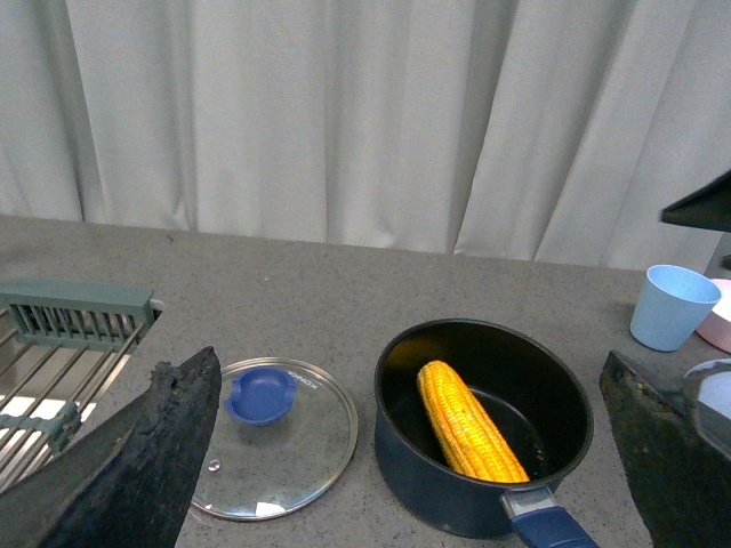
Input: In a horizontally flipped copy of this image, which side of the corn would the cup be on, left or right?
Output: Left.
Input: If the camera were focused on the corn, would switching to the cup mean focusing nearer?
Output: No.
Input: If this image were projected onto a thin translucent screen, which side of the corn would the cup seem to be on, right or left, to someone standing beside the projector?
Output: Right.
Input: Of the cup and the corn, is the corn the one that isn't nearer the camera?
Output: No.
